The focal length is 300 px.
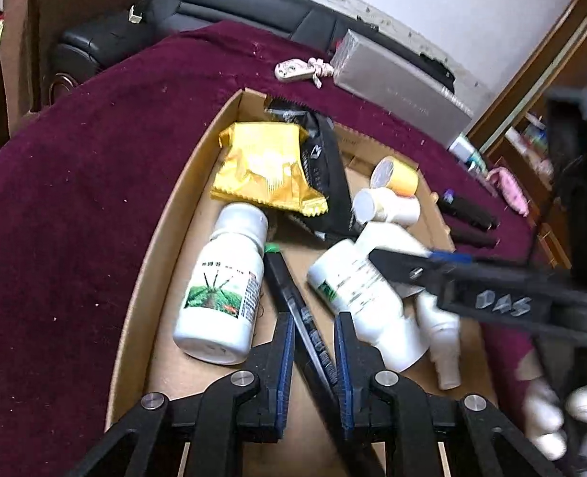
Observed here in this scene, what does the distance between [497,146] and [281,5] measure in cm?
135.5

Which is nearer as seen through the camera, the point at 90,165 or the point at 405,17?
the point at 90,165

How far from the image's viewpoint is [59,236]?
122 mm

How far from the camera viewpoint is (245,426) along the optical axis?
63 mm

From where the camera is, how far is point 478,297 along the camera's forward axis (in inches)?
3.69

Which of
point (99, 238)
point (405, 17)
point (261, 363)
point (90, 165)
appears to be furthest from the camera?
point (405, 17)

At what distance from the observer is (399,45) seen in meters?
1.292

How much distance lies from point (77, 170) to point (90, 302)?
0.093 m

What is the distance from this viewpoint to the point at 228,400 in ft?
0.222

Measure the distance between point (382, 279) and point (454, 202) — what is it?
264 mm

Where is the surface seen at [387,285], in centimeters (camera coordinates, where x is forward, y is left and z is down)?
(15.7, -5.2, 2.6)

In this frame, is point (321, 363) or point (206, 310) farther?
point (321, 363)

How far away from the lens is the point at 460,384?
157 millimetres

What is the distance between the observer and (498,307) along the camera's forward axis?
87 mm

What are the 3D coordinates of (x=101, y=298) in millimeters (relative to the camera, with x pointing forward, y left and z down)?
(118, 94, 28)

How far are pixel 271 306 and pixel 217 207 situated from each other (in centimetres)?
7.3

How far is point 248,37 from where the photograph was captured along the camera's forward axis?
453 mm

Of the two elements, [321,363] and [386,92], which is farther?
[386,92]

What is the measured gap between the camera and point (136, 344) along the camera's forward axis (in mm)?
94

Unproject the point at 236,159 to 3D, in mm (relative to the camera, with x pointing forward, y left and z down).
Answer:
(166, 34, -46)

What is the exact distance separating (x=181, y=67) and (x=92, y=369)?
325mm

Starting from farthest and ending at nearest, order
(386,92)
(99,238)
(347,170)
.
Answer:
1. (386,92)
2. (347,170)
3. (99,238)

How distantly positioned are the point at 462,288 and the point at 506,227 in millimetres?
487
